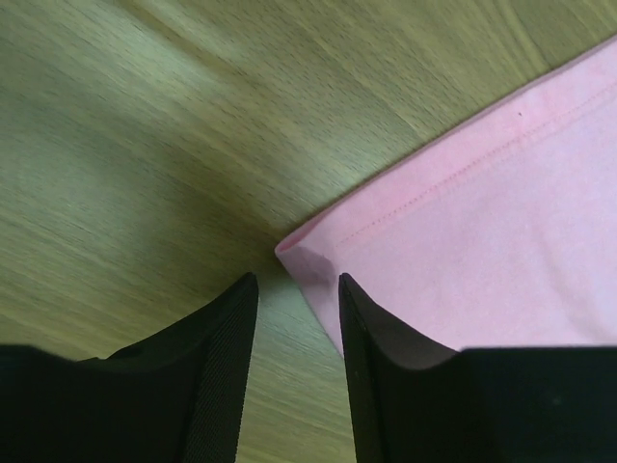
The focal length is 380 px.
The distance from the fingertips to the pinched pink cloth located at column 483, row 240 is 9 centimeters.
